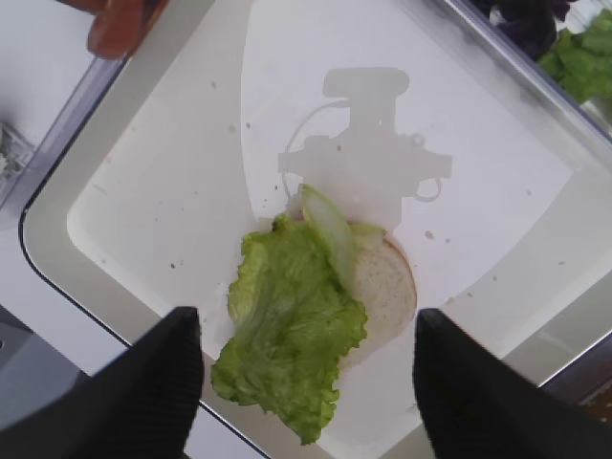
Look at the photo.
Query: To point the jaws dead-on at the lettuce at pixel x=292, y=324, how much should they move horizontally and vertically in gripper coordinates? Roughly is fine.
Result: It's 0.01 m left and 0.06 m down in the gripper's frame.
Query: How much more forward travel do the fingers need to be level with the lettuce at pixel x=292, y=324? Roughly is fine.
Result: Close to 0.10 m.
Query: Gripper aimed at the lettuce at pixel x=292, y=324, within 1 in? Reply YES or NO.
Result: NO
